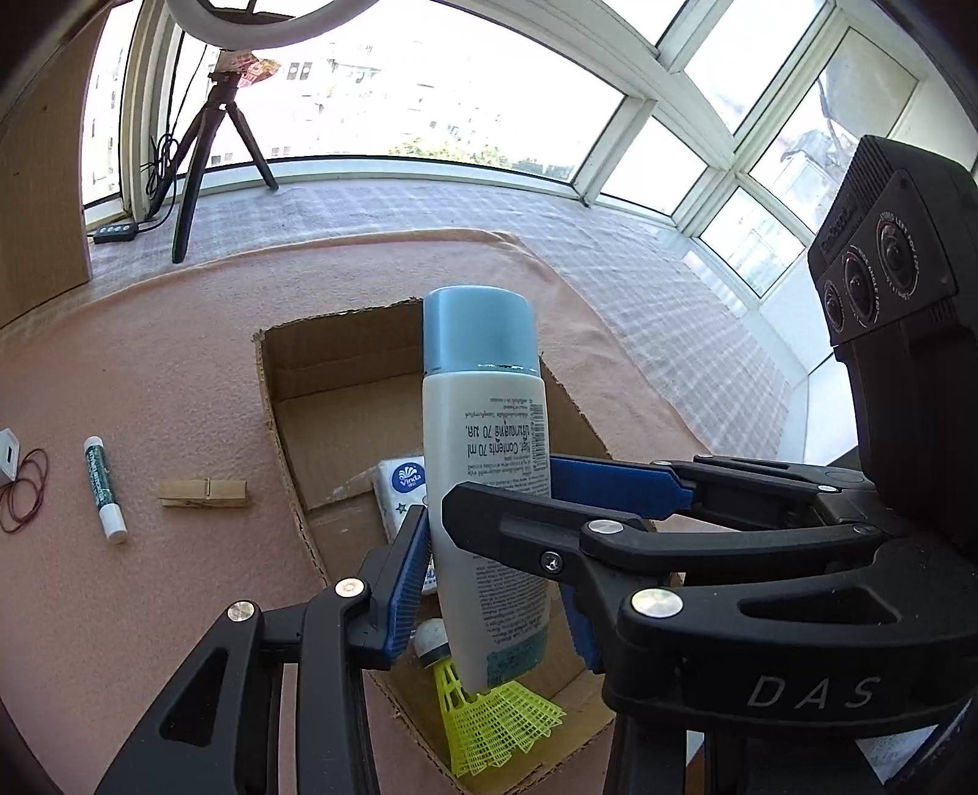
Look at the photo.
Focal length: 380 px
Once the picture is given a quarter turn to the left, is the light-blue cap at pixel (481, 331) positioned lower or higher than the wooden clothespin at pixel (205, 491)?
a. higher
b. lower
a
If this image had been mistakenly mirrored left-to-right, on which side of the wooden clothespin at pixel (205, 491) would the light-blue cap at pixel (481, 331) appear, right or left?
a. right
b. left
b
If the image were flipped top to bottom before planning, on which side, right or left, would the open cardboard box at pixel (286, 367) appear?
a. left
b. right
a
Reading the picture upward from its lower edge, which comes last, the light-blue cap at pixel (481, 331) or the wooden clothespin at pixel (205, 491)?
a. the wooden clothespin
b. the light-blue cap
b
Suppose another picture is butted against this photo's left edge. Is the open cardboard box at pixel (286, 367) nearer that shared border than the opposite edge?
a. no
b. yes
b
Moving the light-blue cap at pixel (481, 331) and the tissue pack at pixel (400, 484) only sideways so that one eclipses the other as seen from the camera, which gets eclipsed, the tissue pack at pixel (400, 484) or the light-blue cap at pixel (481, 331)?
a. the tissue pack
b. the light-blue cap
a
